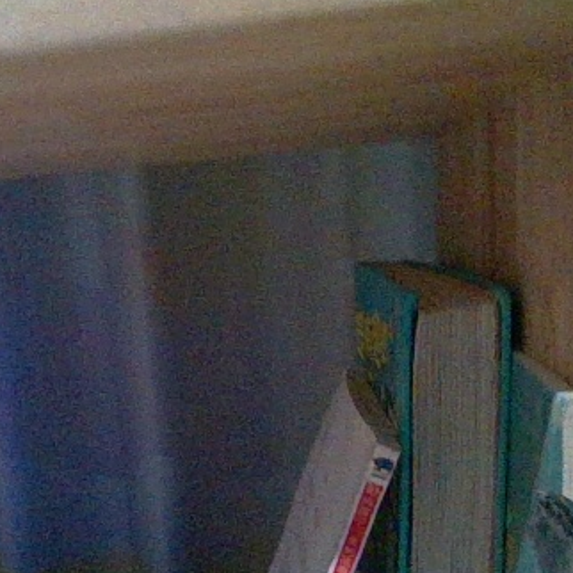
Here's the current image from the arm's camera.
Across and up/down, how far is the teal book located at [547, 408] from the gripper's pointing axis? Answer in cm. Right 9.9cm and down 4.7cm.
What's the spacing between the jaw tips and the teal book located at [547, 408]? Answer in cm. 14.7cm.
